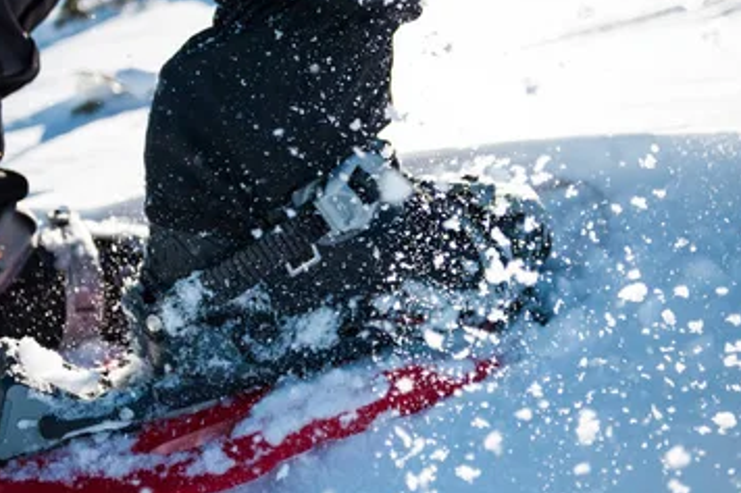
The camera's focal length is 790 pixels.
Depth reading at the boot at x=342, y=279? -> 549 millimeters
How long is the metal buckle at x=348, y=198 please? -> 65 millimeters
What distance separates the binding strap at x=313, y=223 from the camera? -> 508 millimeters
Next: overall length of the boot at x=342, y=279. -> 296 millimeters
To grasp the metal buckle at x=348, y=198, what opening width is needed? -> 38 millimeters
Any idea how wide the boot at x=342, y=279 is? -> 126 millimeters
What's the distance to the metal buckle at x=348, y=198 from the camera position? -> 506 millimeters
